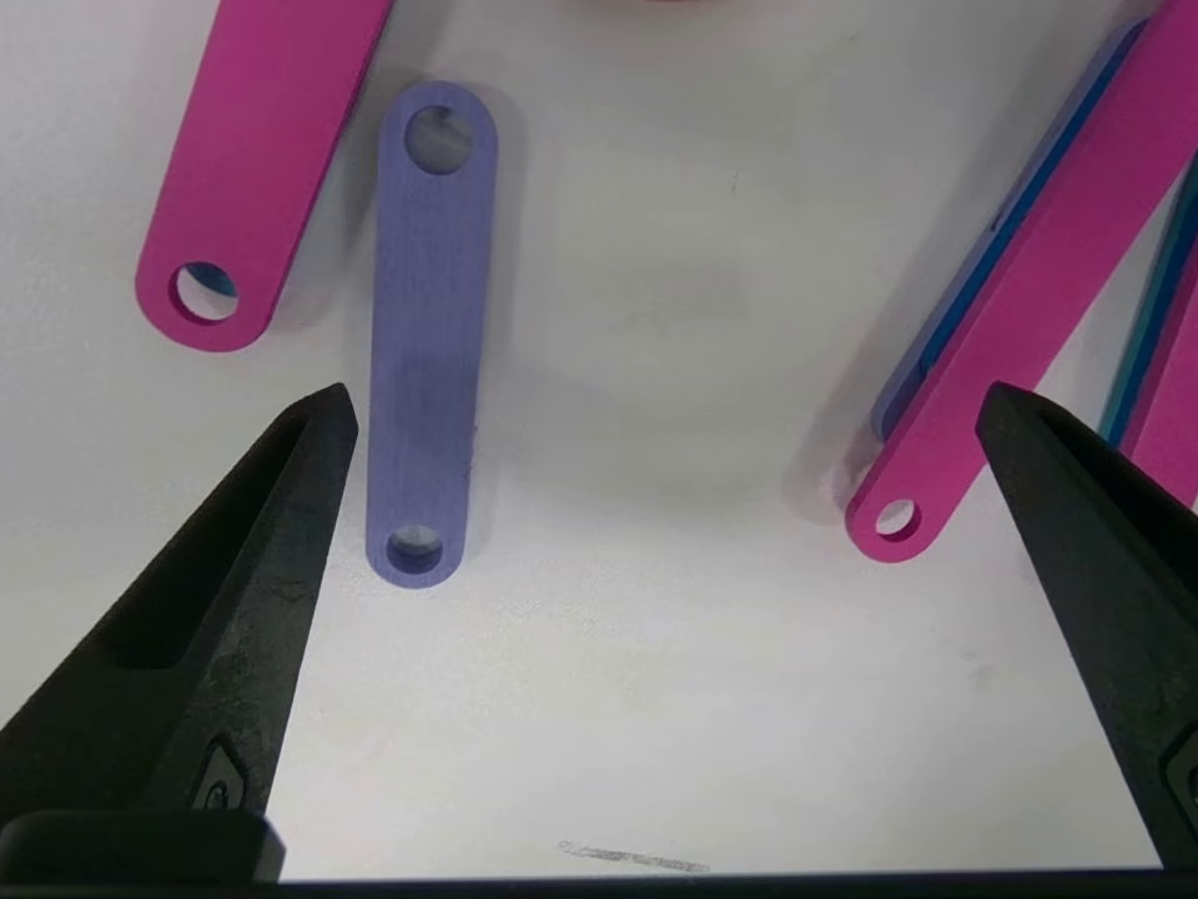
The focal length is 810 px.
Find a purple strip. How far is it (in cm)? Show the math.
Pixel: (423, 336)
Edge pixels: (410, 588), (442, 81)
Size in pixels = √((442 - 410)² + (588 - 81)²) = 508 px
Physical size ≈ 8.7 cm
Distance from the camera = focal length · physical size / size in pixels = 810 · 8.7 / 508 = 13.9 cm
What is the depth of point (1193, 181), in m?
0.15
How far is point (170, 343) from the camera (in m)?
0.13
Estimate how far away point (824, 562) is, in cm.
17.2
